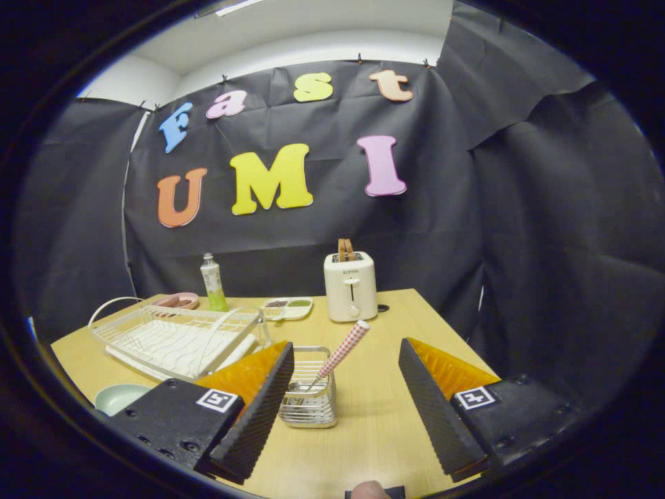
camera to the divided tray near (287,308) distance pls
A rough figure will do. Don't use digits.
sixty-three centimetres
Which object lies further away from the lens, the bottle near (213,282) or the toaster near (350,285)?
the bottle
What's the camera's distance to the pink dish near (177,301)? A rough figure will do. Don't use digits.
seventy-three centimetres
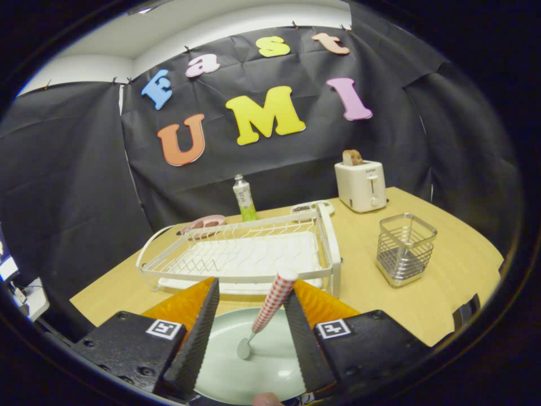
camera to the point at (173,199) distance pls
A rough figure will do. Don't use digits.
ninety-seven centimetres
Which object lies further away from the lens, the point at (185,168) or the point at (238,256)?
the point at (185,168)
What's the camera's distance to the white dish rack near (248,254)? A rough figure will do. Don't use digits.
forty-four centimetres
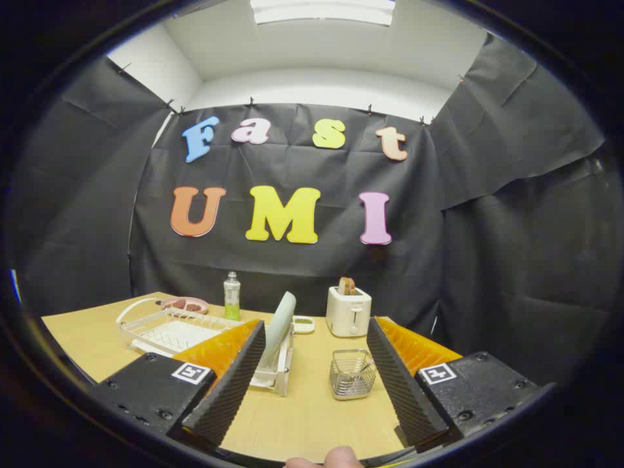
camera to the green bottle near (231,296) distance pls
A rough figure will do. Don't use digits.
sixty-nine centimetres
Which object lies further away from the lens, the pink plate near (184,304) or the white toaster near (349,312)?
the pink plate
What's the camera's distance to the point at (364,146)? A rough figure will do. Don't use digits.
one hundred eight centimetres
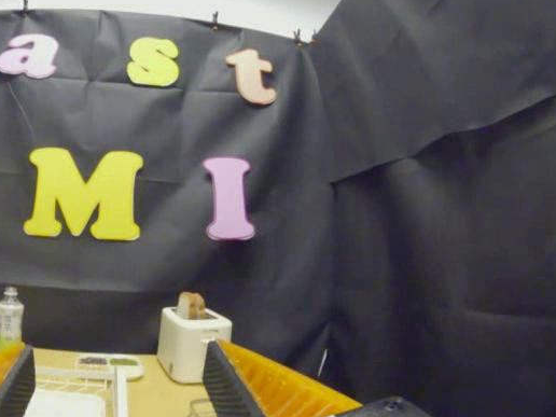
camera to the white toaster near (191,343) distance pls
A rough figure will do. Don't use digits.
sixty-six centimetres
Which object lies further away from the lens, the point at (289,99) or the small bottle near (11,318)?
the point at (289,99)
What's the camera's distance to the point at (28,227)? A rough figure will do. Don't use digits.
eighty-one centimetres
